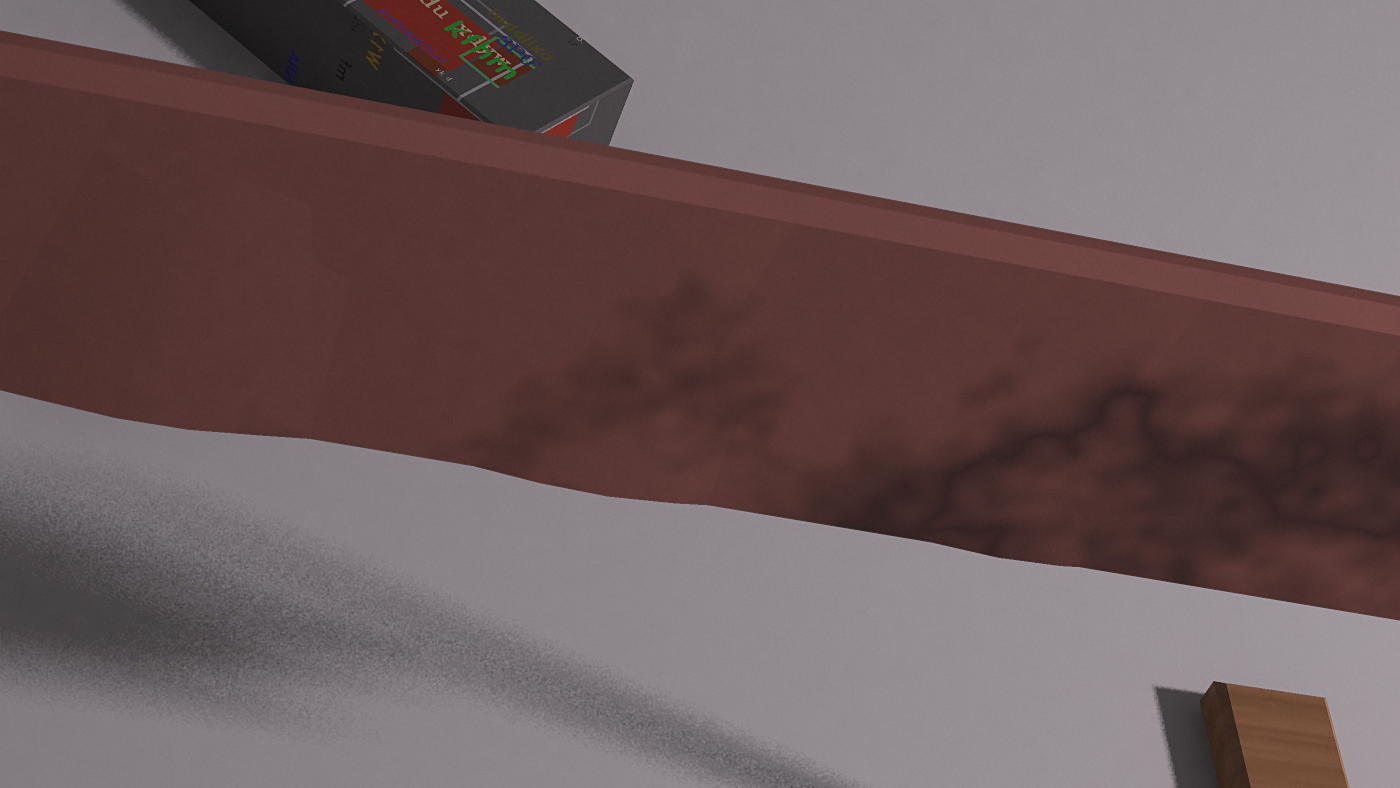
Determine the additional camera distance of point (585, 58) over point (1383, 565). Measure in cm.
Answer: 21.5 centimetres.
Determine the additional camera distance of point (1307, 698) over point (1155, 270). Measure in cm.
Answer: 22.2 centimetres.
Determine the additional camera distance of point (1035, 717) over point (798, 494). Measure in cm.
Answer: 18.2 centimetres.
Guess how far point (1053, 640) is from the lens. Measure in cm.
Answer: 71.9 centimetres.
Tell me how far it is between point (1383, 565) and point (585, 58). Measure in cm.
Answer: 28.9 centimetres.
